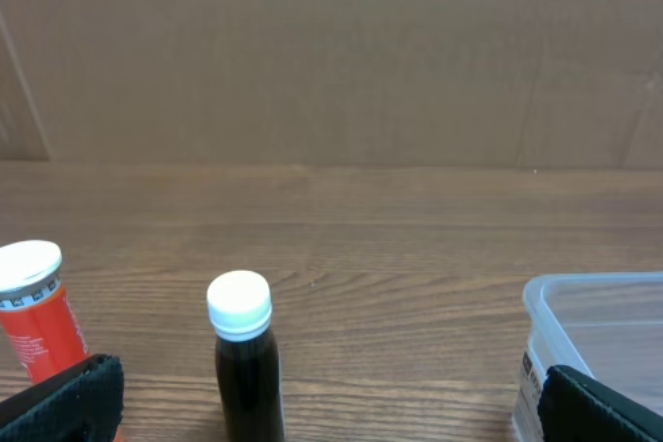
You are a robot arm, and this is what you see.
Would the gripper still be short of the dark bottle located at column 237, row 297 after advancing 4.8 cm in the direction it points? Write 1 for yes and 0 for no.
1
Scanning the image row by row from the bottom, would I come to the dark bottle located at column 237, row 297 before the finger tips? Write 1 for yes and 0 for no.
0
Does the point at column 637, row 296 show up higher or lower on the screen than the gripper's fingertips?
higher
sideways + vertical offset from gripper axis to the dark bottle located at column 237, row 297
0.04 m to the left / 0.05 m down
